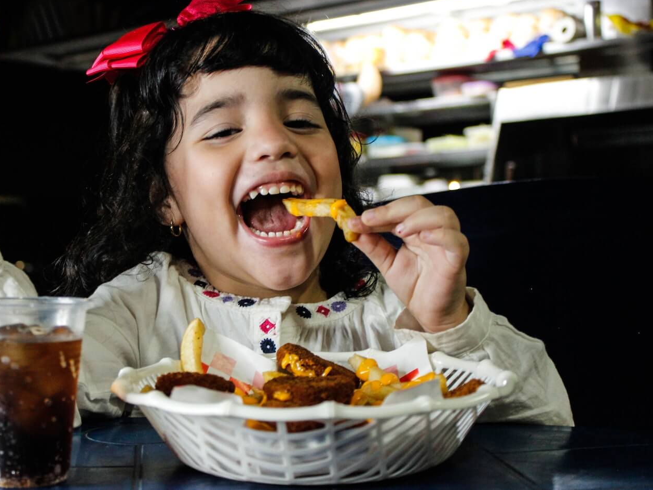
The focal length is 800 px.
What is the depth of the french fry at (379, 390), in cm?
78.2
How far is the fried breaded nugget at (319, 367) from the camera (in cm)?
86.7
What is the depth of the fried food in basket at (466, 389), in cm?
76.2
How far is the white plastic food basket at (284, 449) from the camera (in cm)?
67.7
